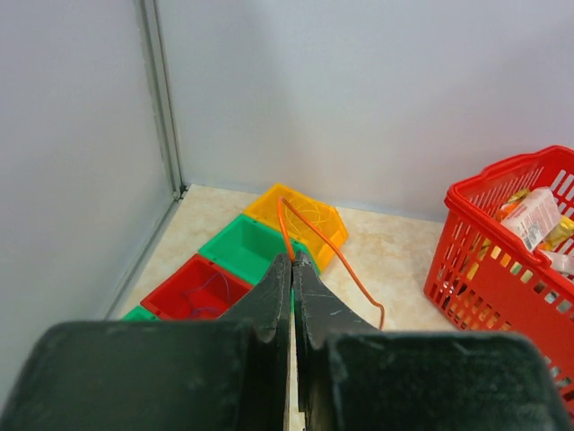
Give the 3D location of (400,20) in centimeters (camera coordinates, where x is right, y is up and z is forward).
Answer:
(17.7, 31.8, 56.4)

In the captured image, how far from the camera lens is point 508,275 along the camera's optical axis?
46.1 cm

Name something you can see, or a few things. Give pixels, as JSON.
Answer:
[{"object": "thin orange-red cable", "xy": [347, 265]}]

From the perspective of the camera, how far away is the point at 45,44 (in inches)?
16.37

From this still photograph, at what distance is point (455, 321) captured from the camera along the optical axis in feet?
1.949

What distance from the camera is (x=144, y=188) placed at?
2.320 feet

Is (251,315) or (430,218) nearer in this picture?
(251,315)

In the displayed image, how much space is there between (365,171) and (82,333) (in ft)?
2.506

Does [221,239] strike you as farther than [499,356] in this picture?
Yes

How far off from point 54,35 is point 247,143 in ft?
1.280

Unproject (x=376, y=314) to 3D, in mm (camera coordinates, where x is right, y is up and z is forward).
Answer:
(149, -174, 617)

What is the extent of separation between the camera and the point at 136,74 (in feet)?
2.021

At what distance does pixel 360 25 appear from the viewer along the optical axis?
0.577 meters

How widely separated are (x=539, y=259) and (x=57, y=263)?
2.060 ft

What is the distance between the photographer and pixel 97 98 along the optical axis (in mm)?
523

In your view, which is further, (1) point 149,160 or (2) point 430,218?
(2) point 430,218

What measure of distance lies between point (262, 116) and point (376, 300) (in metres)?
0.421

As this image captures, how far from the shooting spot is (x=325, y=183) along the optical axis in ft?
2.638
